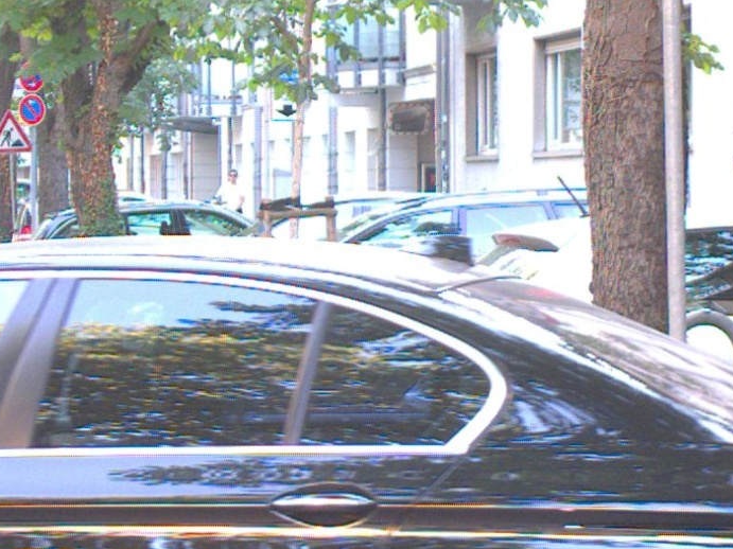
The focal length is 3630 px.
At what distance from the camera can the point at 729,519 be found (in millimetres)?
7585

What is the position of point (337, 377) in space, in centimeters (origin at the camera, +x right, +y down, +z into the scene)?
(-6, 22, 770)

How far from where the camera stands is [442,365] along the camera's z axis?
7.75 meters

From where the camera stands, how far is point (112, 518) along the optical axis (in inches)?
305

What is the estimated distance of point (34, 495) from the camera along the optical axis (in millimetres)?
7816

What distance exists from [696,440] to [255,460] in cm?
140

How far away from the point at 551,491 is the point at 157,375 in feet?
3.38

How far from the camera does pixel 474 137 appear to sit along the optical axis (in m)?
52.2

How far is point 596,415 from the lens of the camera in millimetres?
7679

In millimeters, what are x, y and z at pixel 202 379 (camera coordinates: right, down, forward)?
(-402, 257, 8894)

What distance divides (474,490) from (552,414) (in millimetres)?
247

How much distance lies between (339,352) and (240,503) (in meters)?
0.38

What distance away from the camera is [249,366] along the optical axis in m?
8.86

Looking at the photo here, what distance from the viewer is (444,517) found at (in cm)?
761

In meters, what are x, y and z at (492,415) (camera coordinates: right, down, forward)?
(0.27, 0.30, 7.79)

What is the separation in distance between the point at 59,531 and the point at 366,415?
700 mm

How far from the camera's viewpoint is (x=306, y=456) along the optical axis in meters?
9.25

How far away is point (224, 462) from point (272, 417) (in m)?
0.51
